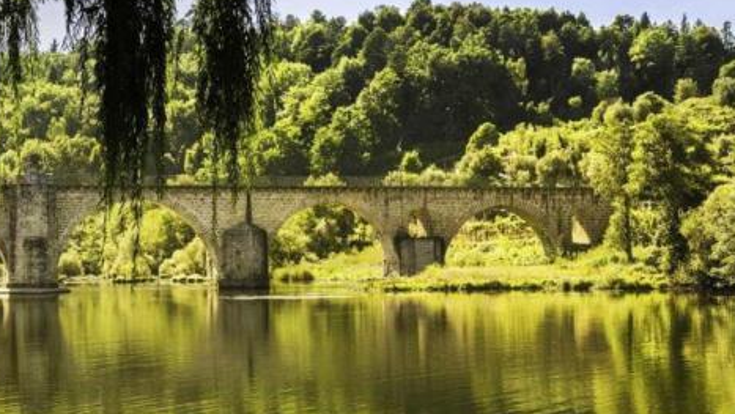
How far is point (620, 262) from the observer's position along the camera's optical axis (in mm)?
63062

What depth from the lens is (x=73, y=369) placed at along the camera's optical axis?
30087 millimetres

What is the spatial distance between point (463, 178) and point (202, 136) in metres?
72.4

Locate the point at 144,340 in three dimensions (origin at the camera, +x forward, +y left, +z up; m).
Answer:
(37.31, 6.32, -3.79)

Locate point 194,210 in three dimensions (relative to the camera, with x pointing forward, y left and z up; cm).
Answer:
(7023, 922, -17)

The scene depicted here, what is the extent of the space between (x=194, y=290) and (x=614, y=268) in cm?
2396

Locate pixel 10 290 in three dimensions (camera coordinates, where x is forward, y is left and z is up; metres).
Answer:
(66.35, 17.86, -4.18)

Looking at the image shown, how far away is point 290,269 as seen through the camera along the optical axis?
260 ft

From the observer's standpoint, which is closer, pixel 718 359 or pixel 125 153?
pixel 125 153

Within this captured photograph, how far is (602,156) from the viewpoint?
66.0m

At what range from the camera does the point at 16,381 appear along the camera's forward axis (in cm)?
2759

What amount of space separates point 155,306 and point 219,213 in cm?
1542

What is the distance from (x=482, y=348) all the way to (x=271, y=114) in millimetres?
23131

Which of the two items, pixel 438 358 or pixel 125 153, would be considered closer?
pixel 125 153

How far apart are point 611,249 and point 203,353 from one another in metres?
36.4

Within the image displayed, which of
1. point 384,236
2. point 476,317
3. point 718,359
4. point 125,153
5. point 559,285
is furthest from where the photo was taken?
point 384,236

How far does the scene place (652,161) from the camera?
59.1m

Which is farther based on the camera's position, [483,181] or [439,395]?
[483,181]

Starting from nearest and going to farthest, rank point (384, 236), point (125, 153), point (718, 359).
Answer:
1. point (125, 153)
2. point (718, 359)
3. point (384, 236)

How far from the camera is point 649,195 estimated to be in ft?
201

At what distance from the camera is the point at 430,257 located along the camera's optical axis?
72.6 m

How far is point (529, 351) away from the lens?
3112 centimetres

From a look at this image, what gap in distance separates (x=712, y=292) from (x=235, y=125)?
49077mm
